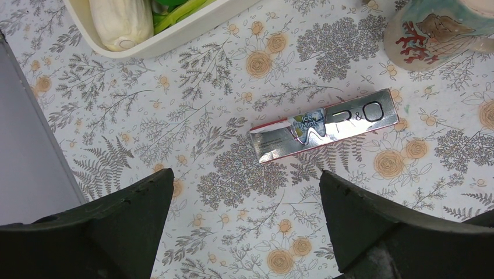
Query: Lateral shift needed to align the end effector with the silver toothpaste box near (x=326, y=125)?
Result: Right: 10.4 centimetres
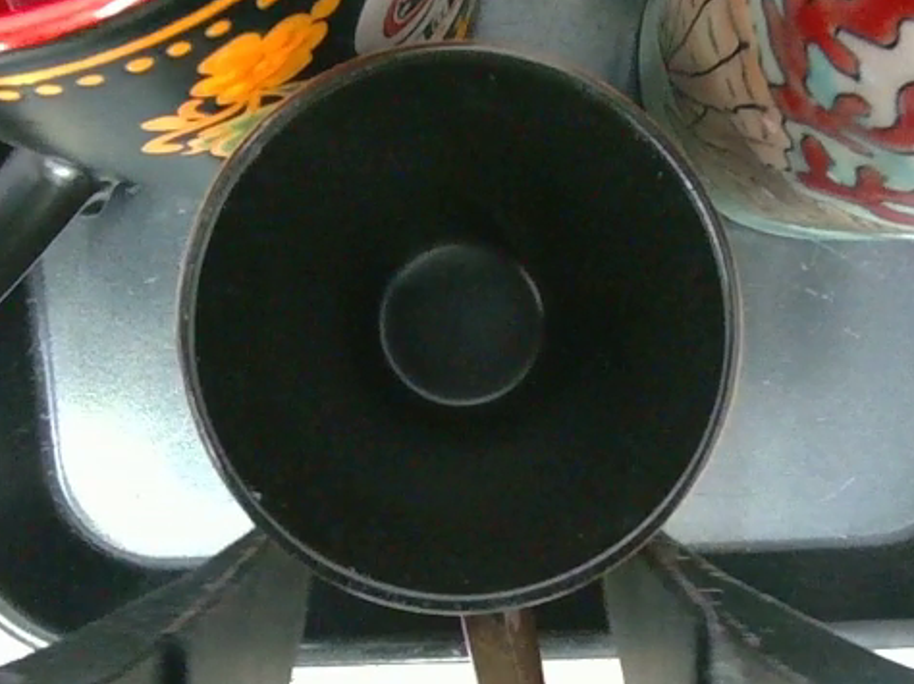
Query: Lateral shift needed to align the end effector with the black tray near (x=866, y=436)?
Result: Right: 9.3 centimetres
